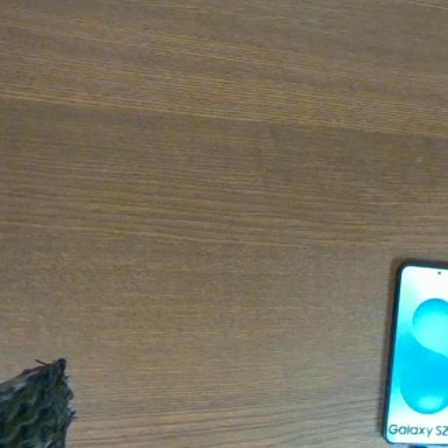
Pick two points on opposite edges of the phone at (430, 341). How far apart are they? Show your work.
True span ≈ 15.9 cm
Endpoints: (422, 444), (437, 266)
Span in pixels = √((437 - 422)² + (444 - 266)²) = 179 px
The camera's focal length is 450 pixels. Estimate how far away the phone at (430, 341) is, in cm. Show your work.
Distance from the camera = focal length · true span / span in pixels = 450 · 15.9 / 179 = 40.0 cm
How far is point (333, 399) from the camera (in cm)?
38.5
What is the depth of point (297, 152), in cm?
38.5
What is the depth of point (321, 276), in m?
0.386
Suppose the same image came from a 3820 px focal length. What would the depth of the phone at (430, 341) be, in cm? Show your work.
Distance from the camera = focal length · true span / span in pixels = 3820 · 15.9 / 179 = 339.3 cm
